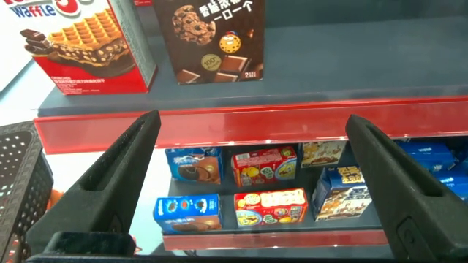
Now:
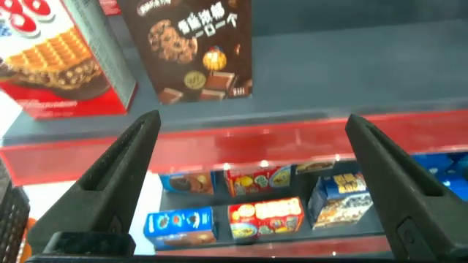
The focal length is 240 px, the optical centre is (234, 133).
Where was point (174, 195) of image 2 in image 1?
[182, 183]
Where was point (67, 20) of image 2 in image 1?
[104, 2]
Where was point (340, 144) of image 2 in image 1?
[343, 125]
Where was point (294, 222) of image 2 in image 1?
[298, 212]
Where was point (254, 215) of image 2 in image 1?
[260, 203]
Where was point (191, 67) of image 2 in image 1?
[208, 49]
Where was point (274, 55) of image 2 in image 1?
[284, 45]
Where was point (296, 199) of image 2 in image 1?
[300, 190]
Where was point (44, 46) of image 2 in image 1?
[82, 25]
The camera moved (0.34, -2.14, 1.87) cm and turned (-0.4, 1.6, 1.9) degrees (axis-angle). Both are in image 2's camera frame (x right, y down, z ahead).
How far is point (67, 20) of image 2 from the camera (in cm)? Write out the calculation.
Same point in image 1: (104, 2)
Lens distortion: small
Corrected for the turn = (104, 2) rotated by (0.4, -1.6, -1.9) degrees = (90, 2)
Disparity in x = 90 − 67 = 23 px
Pixels from centre = 90 − 234 = -144 px
Depth = (focal length × move right − pixels from centre × move ahead) ÷ disparity = (240 × 0.34 − (-144) × 1.87) ÷ 23 = (81.6 − (-269.28)) ÷ 23 = 350.88 ÷ 23 = 15.3 cm
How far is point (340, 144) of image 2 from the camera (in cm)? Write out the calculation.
Same point in image 1: (343, 125)
Lens distortion: small
Corrected for the turn = (343, 125) rotated by (0.4, -1.6, -1.9) degrees = (335, 120)
Disparity in y = 120 − 144 = -24 px
Pixels from centre = 120 − 133 = -13 px
Depth = (focal length × move down − pixels from centre × move ahead) ÷ disparity = (240 × (-2.14) − (-13) × 1.87) ÷ (-24) = (-513.6 − (-24.31)) ÷ (-24) = -489.29 ÷ (-24) = 20.4 cm
